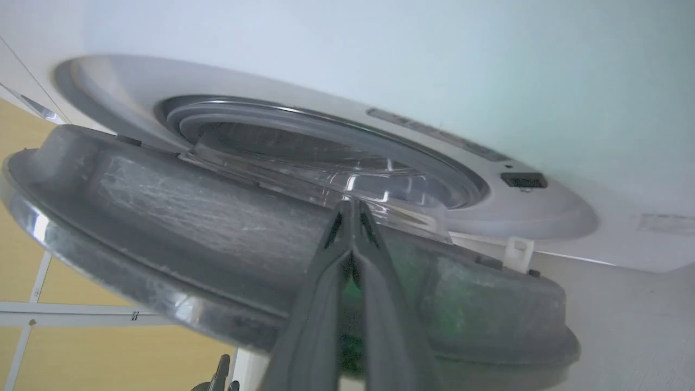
Point 590,311 has a depth from the camera of 460 millimetres.
The photo places point 615,374 at a depth of 412 millimetres.
distance from point 597,372 to point 615,374 is roughly 25 millimetres
